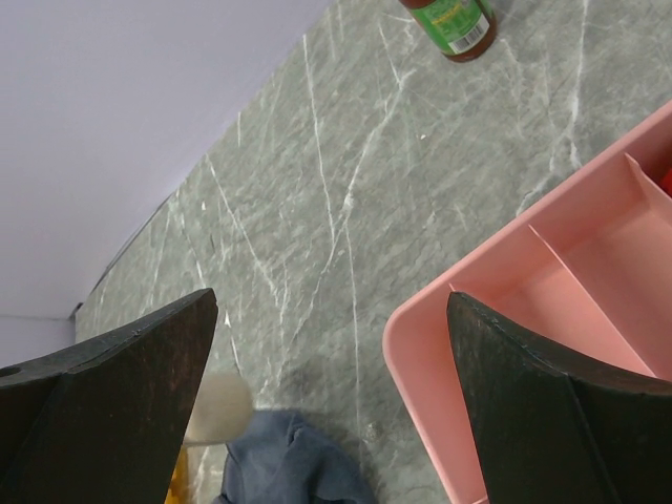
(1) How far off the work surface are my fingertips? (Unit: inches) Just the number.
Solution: 8.3
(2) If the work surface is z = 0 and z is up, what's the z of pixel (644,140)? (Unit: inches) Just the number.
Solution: 3.1
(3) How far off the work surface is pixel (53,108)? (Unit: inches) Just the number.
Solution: 7.9
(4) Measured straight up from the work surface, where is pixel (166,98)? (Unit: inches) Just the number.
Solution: 3.6
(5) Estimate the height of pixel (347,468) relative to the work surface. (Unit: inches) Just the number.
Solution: 0.8
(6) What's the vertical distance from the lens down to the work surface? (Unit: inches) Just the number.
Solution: 12.7
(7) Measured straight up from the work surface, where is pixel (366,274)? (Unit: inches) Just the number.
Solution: 0.0
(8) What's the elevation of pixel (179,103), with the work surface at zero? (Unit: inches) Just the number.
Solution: 2.9
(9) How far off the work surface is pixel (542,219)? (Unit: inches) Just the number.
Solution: 3.0
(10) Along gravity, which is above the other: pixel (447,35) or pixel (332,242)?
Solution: pixel (447,35)
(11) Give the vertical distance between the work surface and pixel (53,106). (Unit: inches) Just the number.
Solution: 8.0
